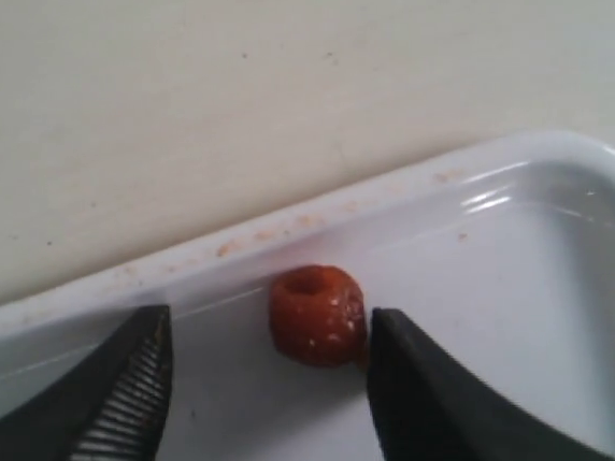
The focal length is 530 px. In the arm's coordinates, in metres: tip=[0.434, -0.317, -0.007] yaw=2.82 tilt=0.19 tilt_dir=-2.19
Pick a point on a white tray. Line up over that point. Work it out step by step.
White tray: pixel (487, 239)
Spot straight below the gripper: (277, 345)
Error right in the picture ≈ 0.052 m
Error up in the picture ≈ 0.021 m
Picture right, in the arm's axes = (cos(yaw), sin(yaw)) = (cos(2.82), sin(2.82)) = (-0.949, 0.316)
Picture up, in the arm's axes = (-sin(yaw), cos(yaw)) = (-0.316, -0.949)
Move = error right * picture right + error up * picture up = 0.052 * (-0.949, 0.316) + 0.021 * (-0.316, -0.949) = (-0.056, -0.003) m
Goal = tip + move = (0.434, -0.317) + (-0.056, -0.003) = (0.378, -0.320) m
Distance to move = sqrt((-0.056)^2 + (-0.003)^2) = 0.056 m
Lined up to begin with (within 0.02 m)? 0.056 >= 0.02, so no
